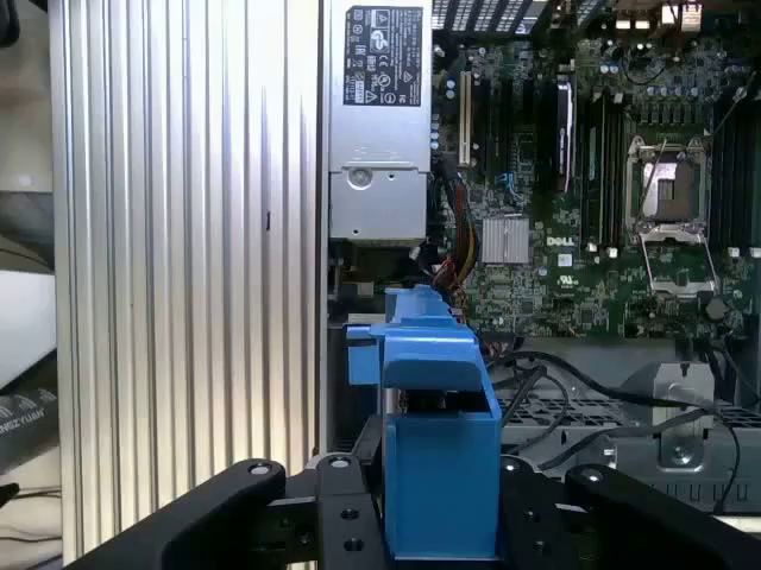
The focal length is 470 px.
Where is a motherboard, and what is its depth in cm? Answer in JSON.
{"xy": [587, 255], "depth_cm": 44.7}
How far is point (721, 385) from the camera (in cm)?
45.0
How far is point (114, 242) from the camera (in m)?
0.469
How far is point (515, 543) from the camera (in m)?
0.087
